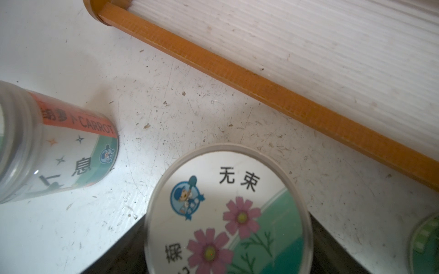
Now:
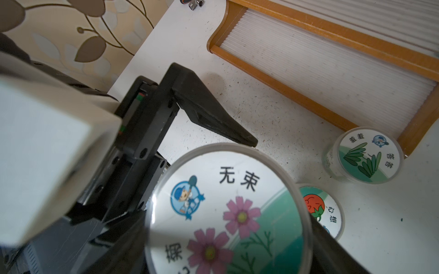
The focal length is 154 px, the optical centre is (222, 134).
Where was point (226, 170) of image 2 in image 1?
moved
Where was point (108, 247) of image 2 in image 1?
moved
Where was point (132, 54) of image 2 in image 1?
out of view
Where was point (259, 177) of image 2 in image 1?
moved
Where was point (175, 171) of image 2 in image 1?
moved
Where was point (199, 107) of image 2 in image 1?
moved
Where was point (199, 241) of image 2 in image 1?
moved
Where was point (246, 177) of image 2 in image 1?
moved
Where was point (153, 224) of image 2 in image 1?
moved
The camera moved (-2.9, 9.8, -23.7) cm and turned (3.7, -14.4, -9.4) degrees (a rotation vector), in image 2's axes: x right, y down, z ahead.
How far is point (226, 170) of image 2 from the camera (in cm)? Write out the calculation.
Match in image 1: it moved, so can't triangulate
Estimated depth ≈ 7.8 cm
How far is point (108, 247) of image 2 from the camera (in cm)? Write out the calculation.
Match in image 1: it moved, so can't triangulate
Estimated depth ≈ 11.0 cm
